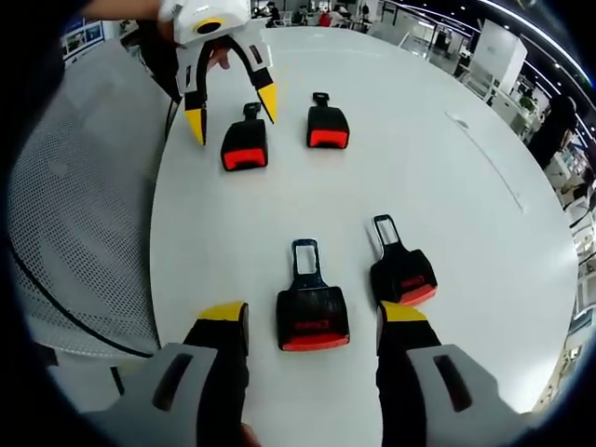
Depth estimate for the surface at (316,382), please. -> 11.9 cm
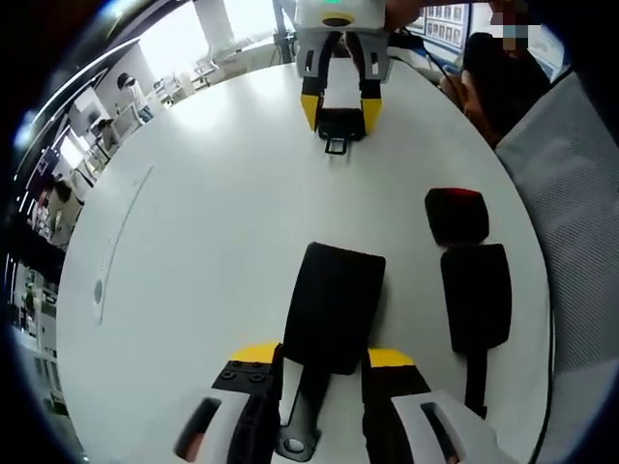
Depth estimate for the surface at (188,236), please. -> 18.3 cm
